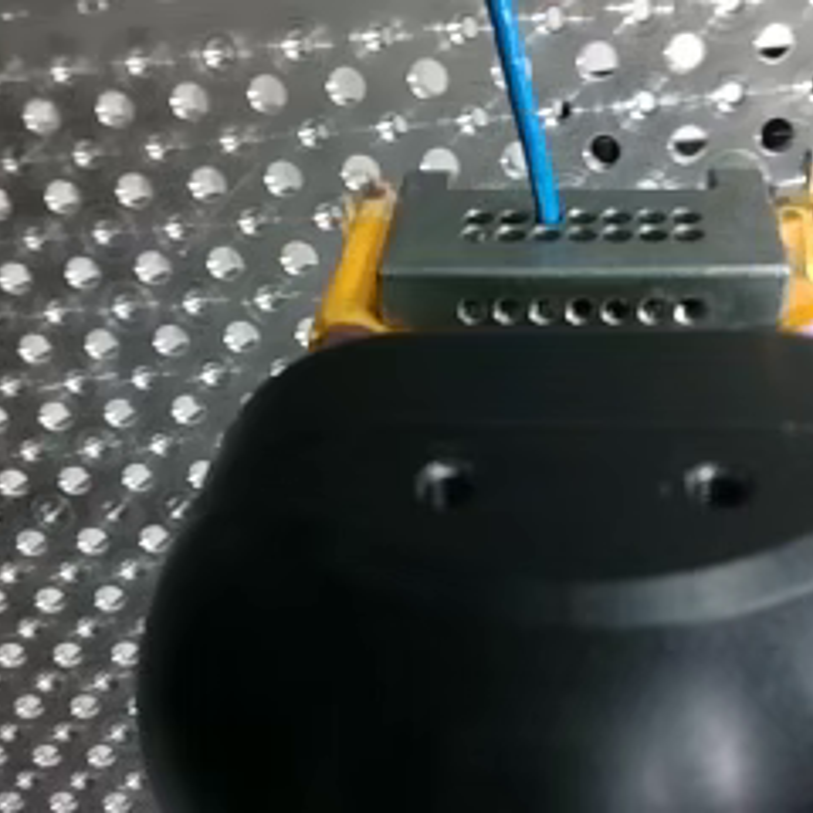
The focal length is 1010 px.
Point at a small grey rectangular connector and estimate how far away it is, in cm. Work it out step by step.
Position in the image: (662, 259)
Endpoints: (387, 248), (784, 248)
Size in pixels = 784 − 387 = 397 px
Actual size ≈ 4.8 cm
Depth = focal length × actual size / size in pixels = 1010 × 4.8 / 397 = 12.2 cm
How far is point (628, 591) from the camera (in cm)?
6.9
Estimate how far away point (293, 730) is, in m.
0.07
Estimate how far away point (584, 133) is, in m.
0.24
